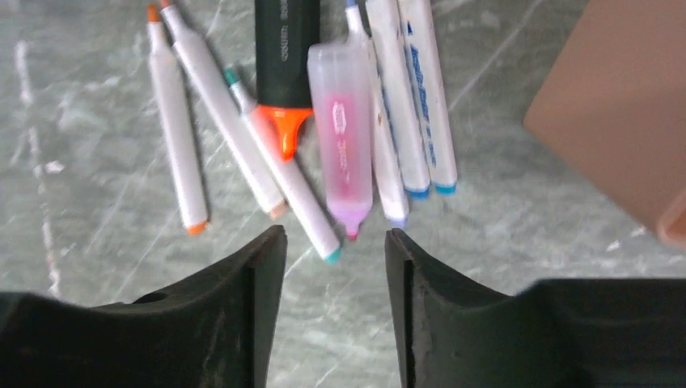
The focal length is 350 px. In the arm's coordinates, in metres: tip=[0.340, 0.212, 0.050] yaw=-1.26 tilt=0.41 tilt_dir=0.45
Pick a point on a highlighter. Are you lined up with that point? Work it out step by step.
Highlighter: at (286, 18)
Spot straight below the gripper: (341, 204)
Offset right in the image ~ -0.020 m
Offset up in the image ~ 0.083 m
Image right, in the arm's axes = (cos(yaw), sin(yaw)) = (cos(-1.26), sin(-1.26)) = (0.306, -0.952)
Image up, in the arm's axes = (-sin(yaw), cos(yaw)) = (0.952, 0.306)
Move = offset right * image right + offset up * image up = -0.020 * (0.306, -0.952) + 0.083 * (0.952, 0.306) = (0.073, 0.044) m
New position = tip + move = (0.340, 0.212) + (0.073, 0.044) = (0.413, 0.256) m
Distance to move = sqrt(0.073**2 + 0.044**2) = 0.085 m
Lined up (within 0.02 m)? 0.085 >= 0.02, so no
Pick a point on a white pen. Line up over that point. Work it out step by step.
White pen: at (189, 46)
Spot straight below the gripper: (341, 204)
Offset right in the image ~ -0.067 m
Offset up in the image ~ 0.073 m
Image right, in the arm's axes = (cos(yaw), sin(yaw)) = (cos(-1.26), sin(-1.26)) = (0.306, -0.952)
Image up, in the arm's axes = (-sin(yaw), cos(yaw)) = (0.952, 0.306)
Move = offset right * image right + offset up * image up = -0.067 * (0.306, -0.952) + 0.073 * (0.952, 0.306) = (0.049, 0.086) m
New position = tip + move = (0.340, 0.212) + (0.049, 0.086) = (0.389, 0.298) m
Distance to move = sqrt(0.049**2 + 0.086**2) = 0.099 m
Already lined up (within 0.02 m)? 0.099 >= 0.02, so no
